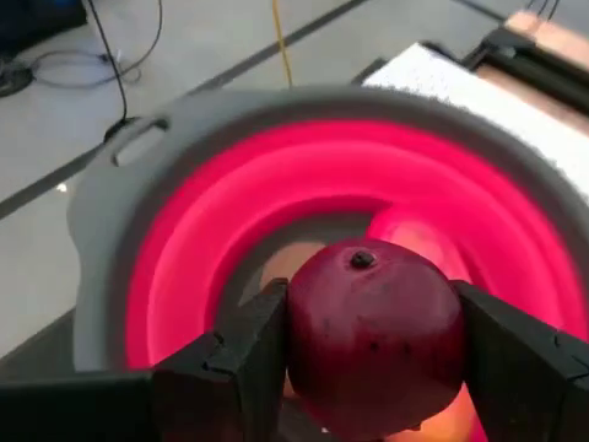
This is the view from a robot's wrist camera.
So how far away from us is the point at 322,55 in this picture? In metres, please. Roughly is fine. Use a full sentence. The camera's distance to the point at 322,55 comes out to 2.0 metres.
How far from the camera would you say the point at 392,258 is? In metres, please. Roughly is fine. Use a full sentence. Seen from the camera, the point at 392,258 lies at a depth of 0.1 metres.
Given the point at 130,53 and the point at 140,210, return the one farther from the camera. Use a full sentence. Out of the point at 130,53 and the point at 140,210, the one further from the camera is the point at 130,53.
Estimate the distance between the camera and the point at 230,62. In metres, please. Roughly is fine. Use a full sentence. In camera coordinates, the point at 230,62 has a depth of 1.9 metres.
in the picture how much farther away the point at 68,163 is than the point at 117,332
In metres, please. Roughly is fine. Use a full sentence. Relative to the point at 117,332, the point at 68,163 is further back by 1.5 metres.
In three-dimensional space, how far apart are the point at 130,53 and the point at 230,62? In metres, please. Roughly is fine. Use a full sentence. Measured point to point, the point at 130,53 and the point at 230,62 are 0.5 metres apart.
